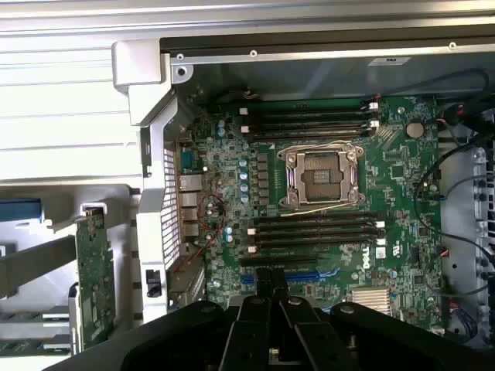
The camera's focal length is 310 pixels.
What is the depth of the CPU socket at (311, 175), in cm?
36.4
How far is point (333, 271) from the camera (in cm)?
35.1
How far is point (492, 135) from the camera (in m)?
0.331
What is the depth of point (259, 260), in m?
0.355
